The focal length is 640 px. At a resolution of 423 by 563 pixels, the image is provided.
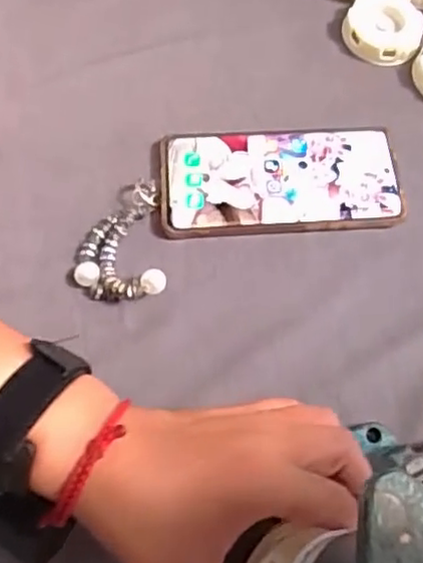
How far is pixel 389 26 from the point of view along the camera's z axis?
1.610 feet

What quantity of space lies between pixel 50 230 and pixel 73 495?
0.20 meters

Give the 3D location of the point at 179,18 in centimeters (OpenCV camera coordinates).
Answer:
(-2.6, -21.4, 50.4)

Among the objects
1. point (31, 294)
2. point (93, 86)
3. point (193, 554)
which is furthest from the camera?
point (93, 86)

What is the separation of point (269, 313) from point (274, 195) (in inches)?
3.09

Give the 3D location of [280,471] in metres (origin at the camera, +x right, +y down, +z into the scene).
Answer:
(0.029, 0.077, 0.281)

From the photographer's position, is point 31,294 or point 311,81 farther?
point 311,81

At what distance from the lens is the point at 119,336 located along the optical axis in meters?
0.41

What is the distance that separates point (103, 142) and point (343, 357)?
220mm

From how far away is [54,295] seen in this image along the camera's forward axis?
41.8cm

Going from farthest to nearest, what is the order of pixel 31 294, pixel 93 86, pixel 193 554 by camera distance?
pixel 93 86 → pixel 31 294 → pixel 193 554

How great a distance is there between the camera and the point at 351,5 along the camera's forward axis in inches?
19.35

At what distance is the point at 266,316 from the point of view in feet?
1.38

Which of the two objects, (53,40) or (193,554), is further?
(53,40)

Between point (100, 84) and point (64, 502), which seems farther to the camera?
point (100, 84)

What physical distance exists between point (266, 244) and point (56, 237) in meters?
0.14

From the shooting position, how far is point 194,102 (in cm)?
46.0

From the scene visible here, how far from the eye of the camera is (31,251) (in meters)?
0.43

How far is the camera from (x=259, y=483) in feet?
0.91

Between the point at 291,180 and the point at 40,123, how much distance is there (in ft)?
0.60

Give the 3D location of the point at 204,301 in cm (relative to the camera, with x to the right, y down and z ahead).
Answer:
(-0.3, 1.1, 42.0)

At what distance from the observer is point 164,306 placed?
41.6 cm

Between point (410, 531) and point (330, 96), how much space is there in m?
0.37
